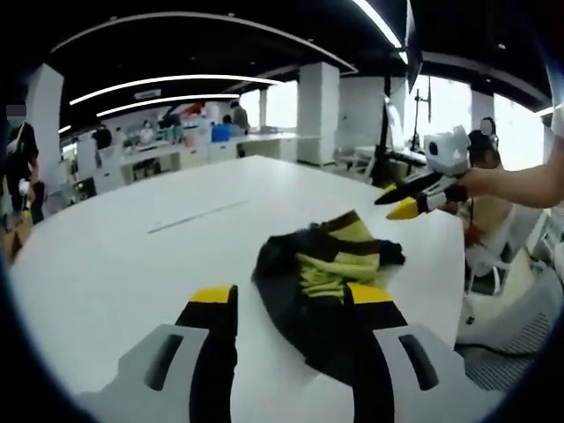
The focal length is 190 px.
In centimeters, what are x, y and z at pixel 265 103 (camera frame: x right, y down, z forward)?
(-79.8, -346.6, 553.9)

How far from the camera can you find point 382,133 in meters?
0.776

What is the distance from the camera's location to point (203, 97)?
5.200m

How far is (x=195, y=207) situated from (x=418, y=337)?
0.536 metres

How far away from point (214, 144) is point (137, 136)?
3.995 meters

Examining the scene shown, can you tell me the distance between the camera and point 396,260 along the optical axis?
284 millimetres

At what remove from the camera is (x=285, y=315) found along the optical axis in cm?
15.9

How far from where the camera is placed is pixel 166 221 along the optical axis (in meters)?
0.400

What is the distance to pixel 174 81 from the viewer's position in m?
3.817

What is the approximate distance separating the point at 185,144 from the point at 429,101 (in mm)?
2711

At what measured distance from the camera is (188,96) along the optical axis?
4.865 m

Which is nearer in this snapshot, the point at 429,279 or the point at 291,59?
the point at 429,279

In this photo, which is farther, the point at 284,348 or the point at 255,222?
the point at 255,222

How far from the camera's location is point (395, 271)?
0.272 meters

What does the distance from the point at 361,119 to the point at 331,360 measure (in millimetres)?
5048

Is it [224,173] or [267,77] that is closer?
[224,173]

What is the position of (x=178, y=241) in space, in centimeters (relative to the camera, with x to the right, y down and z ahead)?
(-23.1, 7.0, 33.6)

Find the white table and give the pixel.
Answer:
(122, 256)
